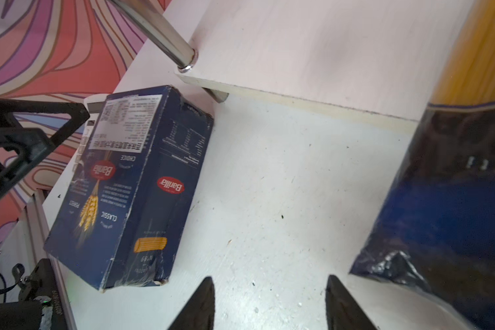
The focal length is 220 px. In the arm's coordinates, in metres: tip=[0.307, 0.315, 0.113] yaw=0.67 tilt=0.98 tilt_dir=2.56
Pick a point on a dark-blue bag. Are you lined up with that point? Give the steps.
Dark-blue bag: at (492, 204)
Spot straight below the gripper: (322, 283)
Offset right in the picture ≈ 0.089 m
Offset up in the picture ≈ 0.029 m
Picture right, in the arm's axes = (cos(yaw), sin(yaw)) = (cos(0.67), sin(0.67)) = (0.784, 0.621)
Picture up, in the arm's axes = (-sin(yaw), cos(yaw)) = (-0.621, 0.784)
Move = offset right * picture right + offset up * picture up = 0.089 * (0.784, 0.621) + 0.029 * (-0.621, 0.784) = (0.052, 0.078) m
Goal = tip + move = (0.307, 0.315) + (0.052, 0.078) = (0.359, 0.393) m
Length of the move = sqrt(0.052^2 + 0.078^2) = 0.094 m
Lined up (within 0.02 m)? 0.094 >= 0.02, so no
